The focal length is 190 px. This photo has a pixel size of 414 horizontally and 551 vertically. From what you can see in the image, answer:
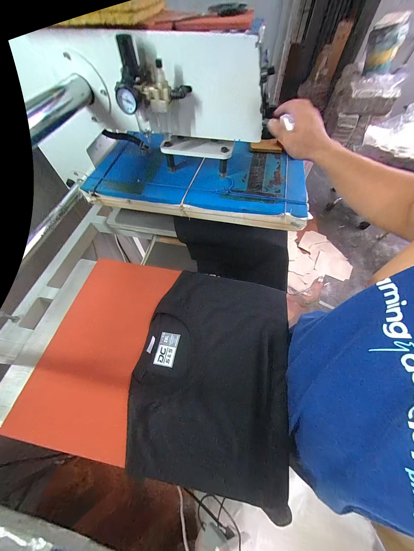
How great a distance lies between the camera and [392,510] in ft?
0.512

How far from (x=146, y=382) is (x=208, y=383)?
0.400 feet

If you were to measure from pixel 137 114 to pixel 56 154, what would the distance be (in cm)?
34.2

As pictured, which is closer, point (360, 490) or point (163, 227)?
point (360, 490)

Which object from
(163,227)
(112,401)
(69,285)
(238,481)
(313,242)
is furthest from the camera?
(313,242)

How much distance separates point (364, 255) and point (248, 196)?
1.786 meters

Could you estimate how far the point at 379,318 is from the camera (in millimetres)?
200

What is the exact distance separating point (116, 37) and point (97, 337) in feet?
1.838

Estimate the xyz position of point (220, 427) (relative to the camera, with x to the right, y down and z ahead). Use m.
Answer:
(0.025, 0.274, 0.344)

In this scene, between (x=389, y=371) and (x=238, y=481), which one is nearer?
(x=389, y=371)

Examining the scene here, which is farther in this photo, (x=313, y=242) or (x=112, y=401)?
(x=313, y=242)

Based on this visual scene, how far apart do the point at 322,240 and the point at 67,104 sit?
1955 mm

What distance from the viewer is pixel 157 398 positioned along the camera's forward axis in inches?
14.37

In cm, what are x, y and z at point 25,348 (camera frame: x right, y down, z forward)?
(-41.8, 16.7, 44.0)

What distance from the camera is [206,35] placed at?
32.5cm

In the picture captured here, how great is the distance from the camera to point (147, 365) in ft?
1.298

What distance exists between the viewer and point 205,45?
349 millimetres

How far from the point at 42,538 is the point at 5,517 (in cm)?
10.1

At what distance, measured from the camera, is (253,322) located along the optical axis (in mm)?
458

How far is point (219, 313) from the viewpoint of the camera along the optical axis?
1.518 ft

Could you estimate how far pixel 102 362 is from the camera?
0.403 metres

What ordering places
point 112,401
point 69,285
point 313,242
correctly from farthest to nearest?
point 313,242
point 69,285
point 112,401

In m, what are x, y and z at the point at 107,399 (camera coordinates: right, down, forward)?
(-0.193, 0.241, 0.371)
